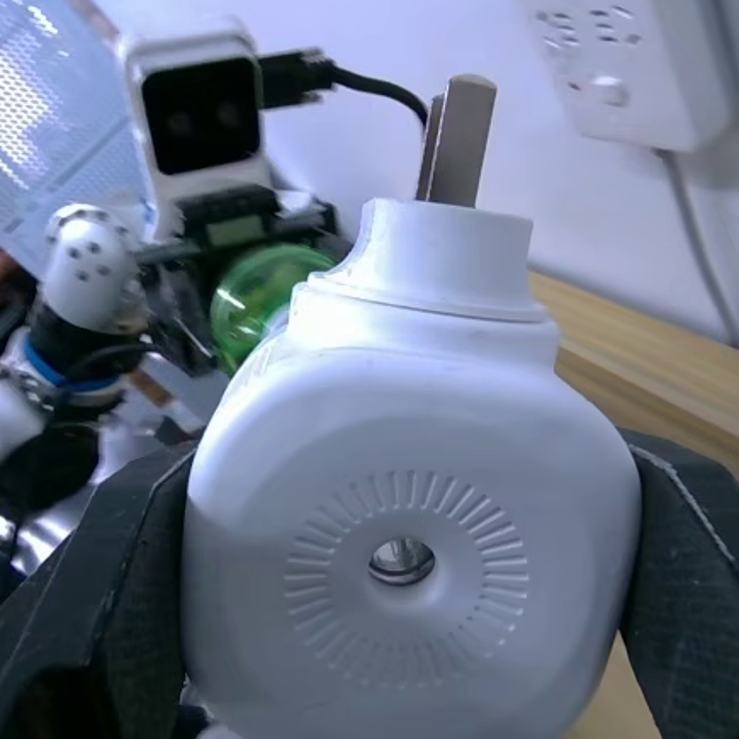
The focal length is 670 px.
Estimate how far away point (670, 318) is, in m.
0.516
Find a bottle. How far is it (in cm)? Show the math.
Location: (413, 505)
Opposite edges: (195, 463), (639, 512)
Apparent span = sqrt((639 - 195)**2 + (512 - 463)**2) = 447 px
True span ~ 5.3 cm
Distance from the camera = focal length * true span / apparent span = 670 * 5.3 / 447 = 7.9 cm
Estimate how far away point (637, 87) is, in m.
0.308
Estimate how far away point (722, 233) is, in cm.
39.0
